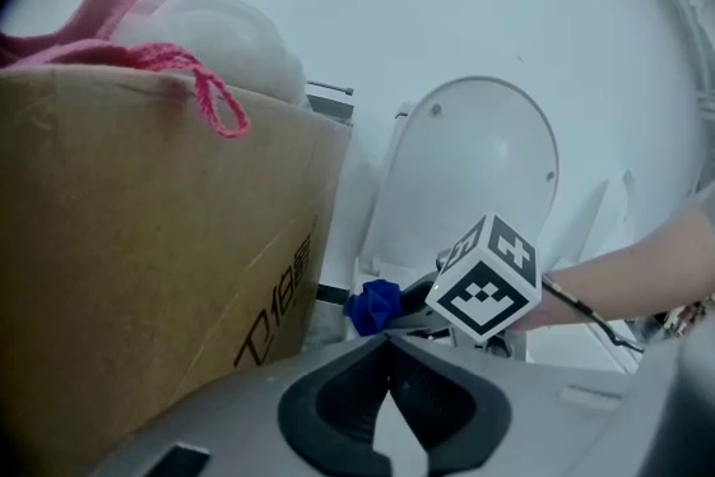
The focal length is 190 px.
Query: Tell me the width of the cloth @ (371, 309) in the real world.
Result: 51mm
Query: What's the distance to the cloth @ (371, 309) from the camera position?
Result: 239mm
